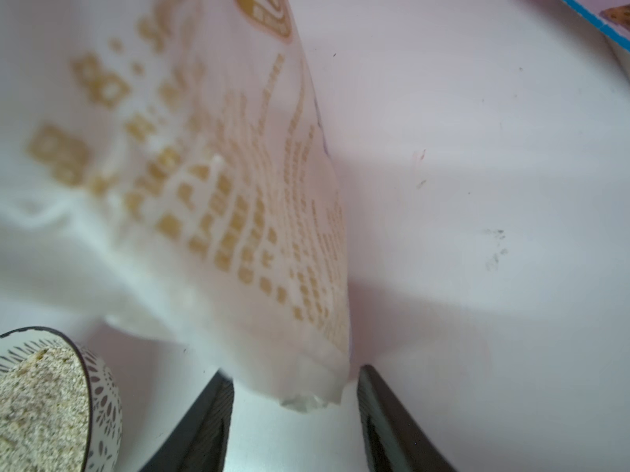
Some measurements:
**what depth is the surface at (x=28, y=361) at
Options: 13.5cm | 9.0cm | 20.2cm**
13.5cm

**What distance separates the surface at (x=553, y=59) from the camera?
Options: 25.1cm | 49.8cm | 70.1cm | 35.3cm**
25.1cm

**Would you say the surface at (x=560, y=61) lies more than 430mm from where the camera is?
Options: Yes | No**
No

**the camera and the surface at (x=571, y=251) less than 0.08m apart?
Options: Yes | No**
No

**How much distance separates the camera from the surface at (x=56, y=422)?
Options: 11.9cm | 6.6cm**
11.9cm

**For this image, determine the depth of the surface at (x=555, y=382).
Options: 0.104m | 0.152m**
0.152m

